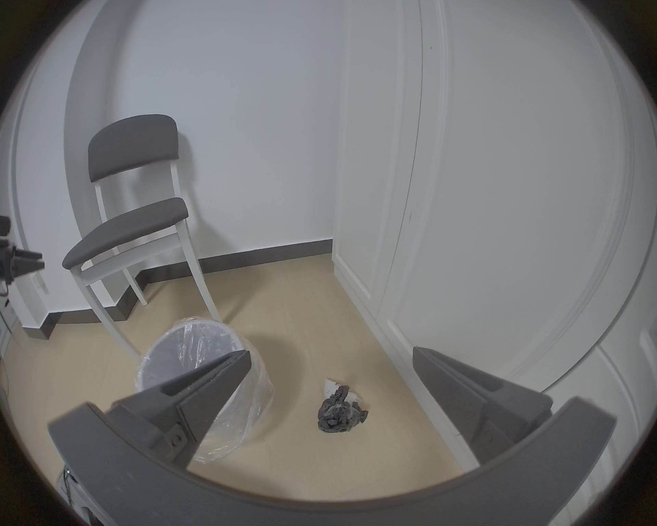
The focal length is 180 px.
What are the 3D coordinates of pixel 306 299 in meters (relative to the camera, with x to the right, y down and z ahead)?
(-0.094, 0.154, 0.761)

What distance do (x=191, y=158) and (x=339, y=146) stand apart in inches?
24.95

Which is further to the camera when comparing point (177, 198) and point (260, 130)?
point (260, 130)

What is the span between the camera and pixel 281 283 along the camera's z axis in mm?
842

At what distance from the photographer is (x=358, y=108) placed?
41.9cm

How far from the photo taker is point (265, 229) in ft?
2.904

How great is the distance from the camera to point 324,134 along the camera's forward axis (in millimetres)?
726

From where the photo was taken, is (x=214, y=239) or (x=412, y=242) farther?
(x=214, y=239)

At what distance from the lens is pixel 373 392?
43.5 centimetres

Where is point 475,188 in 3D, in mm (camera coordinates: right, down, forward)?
(220, -113, 203)

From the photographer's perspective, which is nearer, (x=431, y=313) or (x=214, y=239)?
(x=431, y=313)

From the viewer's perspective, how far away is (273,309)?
27.57 inches

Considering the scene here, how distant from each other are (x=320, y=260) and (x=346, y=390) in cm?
77.9

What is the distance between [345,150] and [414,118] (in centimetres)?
33.0

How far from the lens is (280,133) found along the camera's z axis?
2.169 feet

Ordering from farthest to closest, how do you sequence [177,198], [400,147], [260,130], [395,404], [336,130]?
[336,130] > [260,130] > [177,198] > [395,404] > [400,147]

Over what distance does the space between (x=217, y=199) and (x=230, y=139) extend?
0.904 ft

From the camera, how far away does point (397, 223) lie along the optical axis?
0.391 metres

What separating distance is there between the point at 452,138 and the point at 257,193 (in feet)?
2.591

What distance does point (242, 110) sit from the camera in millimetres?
550

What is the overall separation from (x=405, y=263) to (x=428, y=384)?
0.345 meters

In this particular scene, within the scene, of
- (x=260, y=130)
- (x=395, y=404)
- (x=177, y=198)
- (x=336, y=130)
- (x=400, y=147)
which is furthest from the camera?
(x=336, y=130)

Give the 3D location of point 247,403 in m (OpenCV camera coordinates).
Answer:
(-0.139, 0.242, 0.243)
